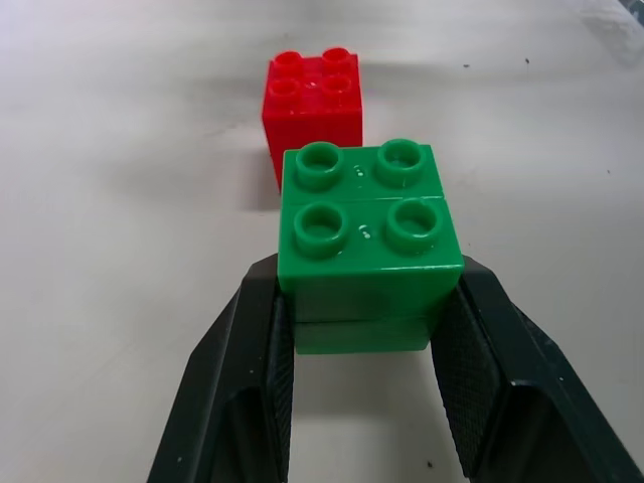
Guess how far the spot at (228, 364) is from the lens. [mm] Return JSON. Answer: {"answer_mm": 62}
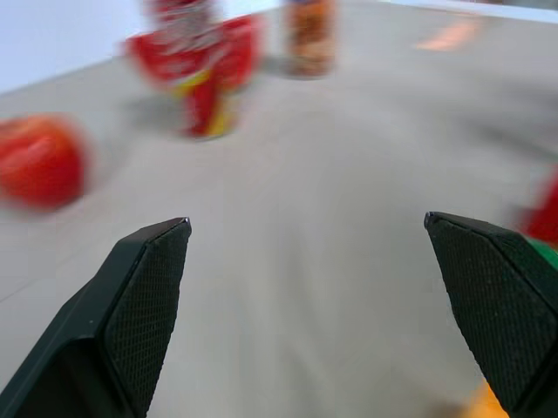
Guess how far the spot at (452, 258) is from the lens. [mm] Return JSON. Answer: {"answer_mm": 88}
